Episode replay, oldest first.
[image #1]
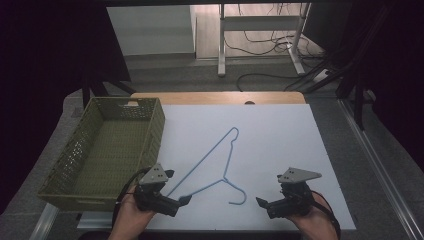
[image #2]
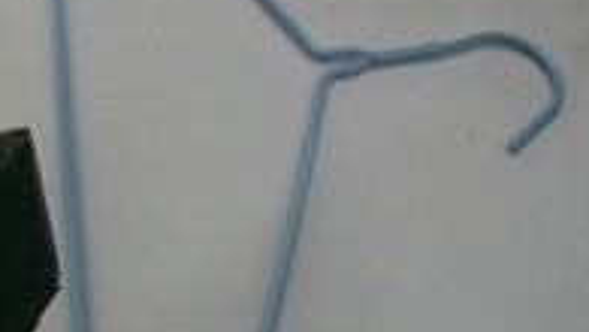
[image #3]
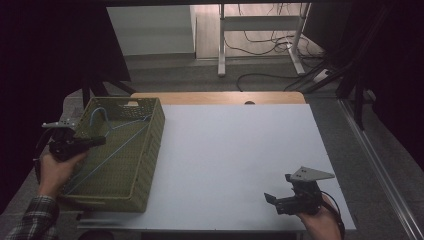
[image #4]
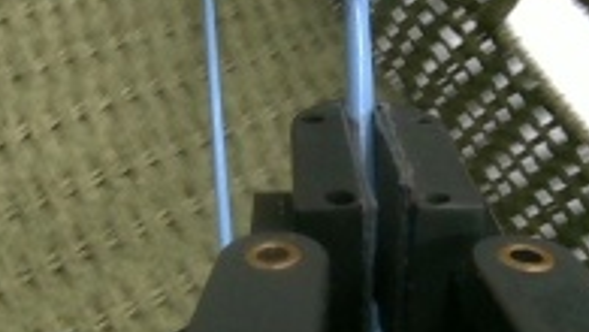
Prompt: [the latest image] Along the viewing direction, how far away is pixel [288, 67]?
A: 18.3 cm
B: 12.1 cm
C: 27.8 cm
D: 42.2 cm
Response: C

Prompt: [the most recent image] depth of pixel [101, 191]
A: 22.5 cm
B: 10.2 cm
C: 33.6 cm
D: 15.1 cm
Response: A

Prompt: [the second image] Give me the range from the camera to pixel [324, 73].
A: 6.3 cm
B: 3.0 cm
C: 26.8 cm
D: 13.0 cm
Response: C

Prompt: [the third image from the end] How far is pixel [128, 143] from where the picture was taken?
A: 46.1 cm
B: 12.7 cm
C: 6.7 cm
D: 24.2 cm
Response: D

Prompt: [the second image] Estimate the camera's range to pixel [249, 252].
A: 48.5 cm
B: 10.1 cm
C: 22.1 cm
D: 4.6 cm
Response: C

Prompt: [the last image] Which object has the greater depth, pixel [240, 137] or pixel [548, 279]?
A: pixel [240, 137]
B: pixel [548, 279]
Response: A

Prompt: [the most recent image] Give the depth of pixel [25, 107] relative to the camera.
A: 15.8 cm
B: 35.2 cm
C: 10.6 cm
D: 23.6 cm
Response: D

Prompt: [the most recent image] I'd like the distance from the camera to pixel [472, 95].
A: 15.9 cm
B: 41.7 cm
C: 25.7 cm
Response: C

